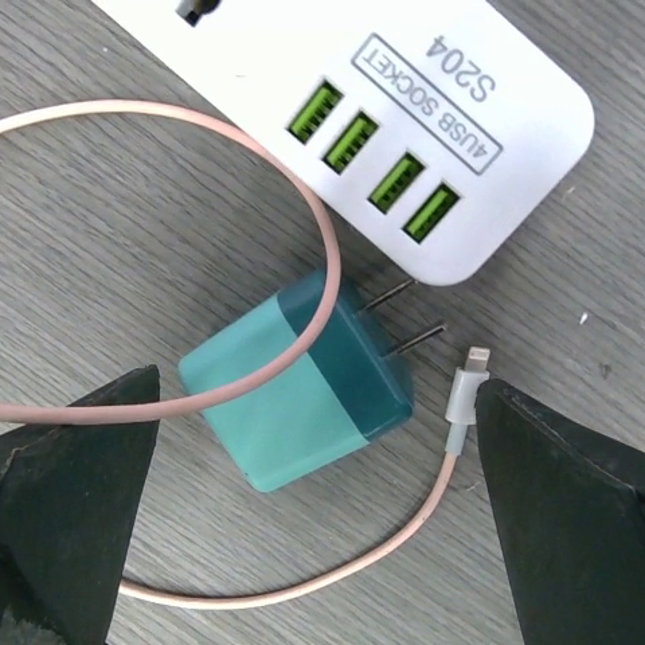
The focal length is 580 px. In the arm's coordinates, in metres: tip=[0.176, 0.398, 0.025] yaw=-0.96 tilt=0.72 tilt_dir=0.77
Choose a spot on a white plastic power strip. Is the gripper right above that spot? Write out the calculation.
White plastic power strip: pixel (292, 69)
Going straight down, the gripper lands at: (315, 389)
Error right in the picture ≈ -0.001 m
Error up in the picture ≈ 0.072 m
Picture right, in the arm's axes = (cos(yaw), sin(yaw)) = (cos(-0.96), sin(-0.96)) = (0.574, -0.819)
Picture up, in the arm's axes = (-sin(yaw), cos(yaw)) = (0.819, 0.574)
Move = error right · picture right + error up · picture up = -0.001 · (0.574, -0.819) + 0.072 · (0.819, 0.574) = (0.058, 0.042) m
New position = tip + move = (0.176, 0.398) + (0.058, 0.042) = (0.234, 0.440) m
Length of the move = √(0.058² + 0.042²) = 0.072 m
Lined up (within 0.02 m)? 0.072 ≥ 0.02, so no
